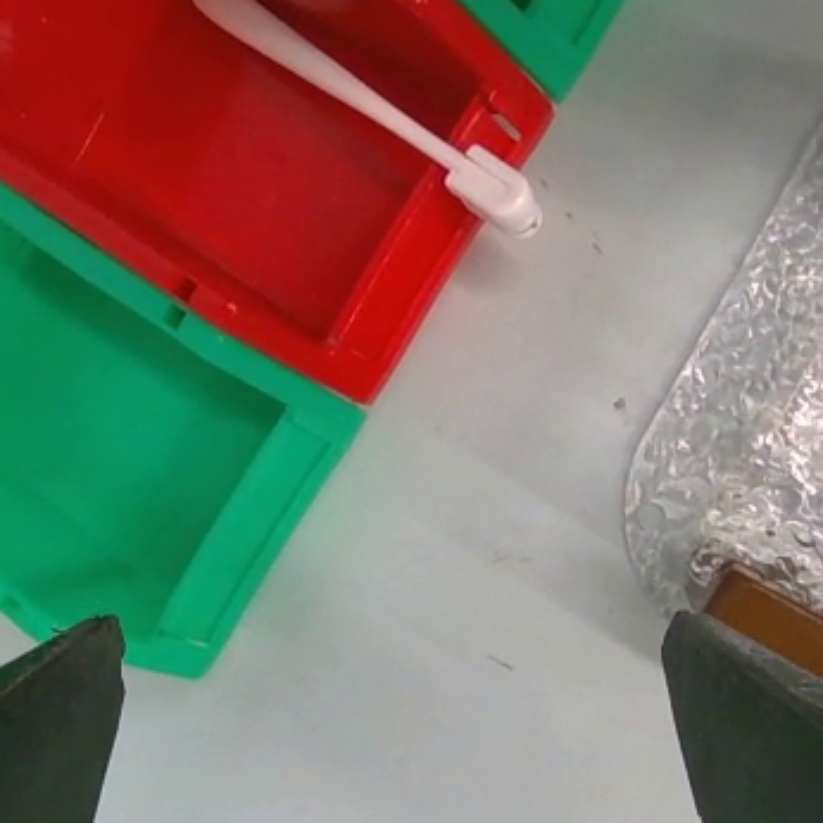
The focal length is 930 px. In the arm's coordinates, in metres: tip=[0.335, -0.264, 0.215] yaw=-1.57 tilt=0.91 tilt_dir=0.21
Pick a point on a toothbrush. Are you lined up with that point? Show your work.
Toothbrush: pixel (493, 191)
Going straight down, the gripper lands at: (540, 554)
Offset right in the picture ≈ -0.006 m
Offset up in the picture ≈ 0.115 m
Picture right, in the arm's axes = (cos(yaw), sin(yaw)) = (cos(-1.57), sin(-1.57)) = (0.001, -1.000)
Picture up, in the arm's axes = (-sin(yaw), cos(yaw)) = (1.000, 0.001)
Move = offset right × picture right + offset up × picture up = -0.006 × (0.001, -1.000) + 0.115 × (1.000, 0.001) = (0.115, 0.006) m
Target = tip + move = (0.335, -0.264) + (0.115, 0.006) = (0.450, -0.258) m
Length of the move = √(0.115² + 0.006²) = 0.115 m
Lined up (within 0.02 m)? 0.115 ≥ 0.02, so no
